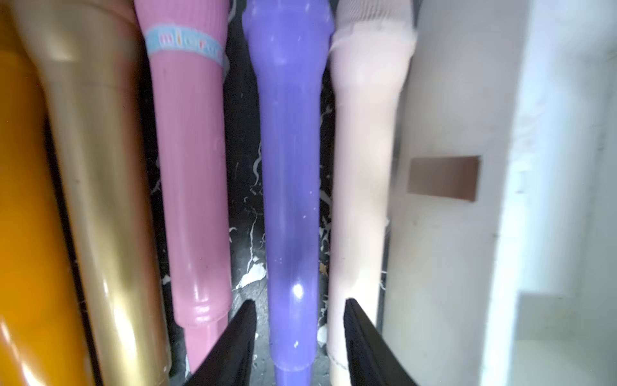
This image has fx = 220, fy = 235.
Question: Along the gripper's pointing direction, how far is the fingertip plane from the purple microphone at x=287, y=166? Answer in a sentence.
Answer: The approach depth from the fingertips to the purple microphone at x=287, y=166 is about 45 millimetres.

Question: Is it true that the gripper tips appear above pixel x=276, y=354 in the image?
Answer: Yes.

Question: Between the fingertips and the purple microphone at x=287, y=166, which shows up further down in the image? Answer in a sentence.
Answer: In the image, the fingertips appear further down.

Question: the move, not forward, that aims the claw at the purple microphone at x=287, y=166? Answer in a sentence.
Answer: The planar move that aligns the end effector with the purple microphone at x=287, y=166 is 8 millimetres left and 46 millimetres up.

